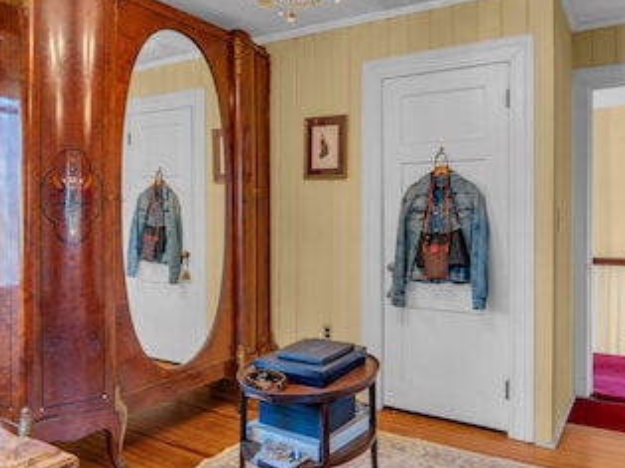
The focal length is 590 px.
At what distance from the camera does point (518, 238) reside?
3.36m

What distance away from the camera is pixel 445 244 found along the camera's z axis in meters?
3.48

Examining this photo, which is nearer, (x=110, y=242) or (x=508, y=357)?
(x=110, y=242)

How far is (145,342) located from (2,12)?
5.66 ft

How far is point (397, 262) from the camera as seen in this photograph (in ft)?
12.0

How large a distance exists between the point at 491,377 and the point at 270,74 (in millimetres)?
2388

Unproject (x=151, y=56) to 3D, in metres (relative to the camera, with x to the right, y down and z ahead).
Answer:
(-0.86, -0.95, 3.06)

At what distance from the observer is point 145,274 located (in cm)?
309

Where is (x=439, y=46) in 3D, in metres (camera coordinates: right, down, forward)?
(0.72, -1.10, 3.53)

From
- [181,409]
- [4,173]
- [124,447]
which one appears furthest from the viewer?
[181,409]

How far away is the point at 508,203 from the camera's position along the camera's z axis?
3384 mm

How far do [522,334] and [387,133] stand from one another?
4.49 ft

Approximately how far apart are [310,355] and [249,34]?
255 cm

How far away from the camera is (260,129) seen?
4028mm

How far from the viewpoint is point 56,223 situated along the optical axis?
8.27ft

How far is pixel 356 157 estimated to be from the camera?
12.6 feet

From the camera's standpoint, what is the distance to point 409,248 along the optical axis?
11.9ft

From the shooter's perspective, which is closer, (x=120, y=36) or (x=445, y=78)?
(x=120, y=36)

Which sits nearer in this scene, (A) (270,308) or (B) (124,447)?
(B) (124,447)

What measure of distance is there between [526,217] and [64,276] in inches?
93.8

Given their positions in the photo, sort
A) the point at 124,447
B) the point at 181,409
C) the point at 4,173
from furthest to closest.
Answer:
the point at 181,409 → the point at 124,447 → the point at 4,173

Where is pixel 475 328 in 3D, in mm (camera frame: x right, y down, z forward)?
(897, 525, 3523)

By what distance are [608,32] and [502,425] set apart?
2468mm
